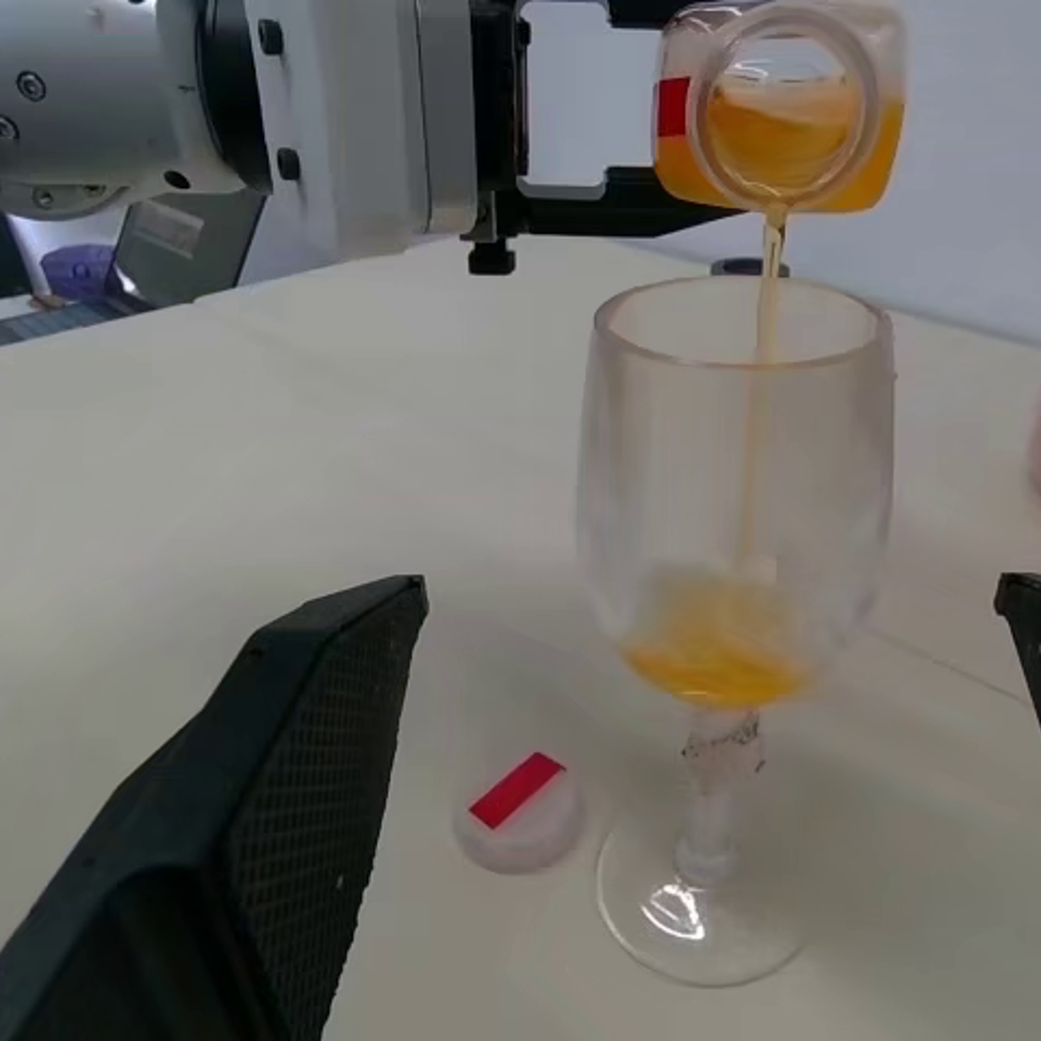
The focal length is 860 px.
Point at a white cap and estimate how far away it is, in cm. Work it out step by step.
Location: (525, 810)
Opposite edges: (480, 864), (575, 778)
Size in pixels = sqrt((575 - 480)**2 + (864 - 778)**2) = 128 px
True size ~ 3.7 cm
Depth = focal length * true size / size in pixels = 860 * 3.7 / 128 = 24.9 cm
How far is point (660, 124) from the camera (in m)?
0.170
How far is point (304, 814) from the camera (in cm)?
6.7
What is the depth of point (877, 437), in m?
0.170
